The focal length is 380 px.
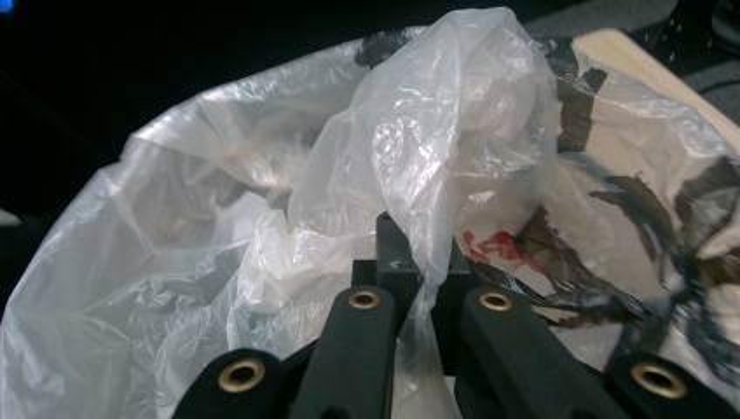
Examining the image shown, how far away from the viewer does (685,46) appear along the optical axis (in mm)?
1351

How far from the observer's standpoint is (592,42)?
22.86 inches

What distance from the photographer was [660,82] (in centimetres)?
51.1

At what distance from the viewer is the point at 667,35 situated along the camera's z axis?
1385 mm

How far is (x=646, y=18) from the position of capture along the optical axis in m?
1.469

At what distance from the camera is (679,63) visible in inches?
52.05

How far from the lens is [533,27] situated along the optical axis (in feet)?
5.252

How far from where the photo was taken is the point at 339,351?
58mm

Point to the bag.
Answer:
(419, 131)
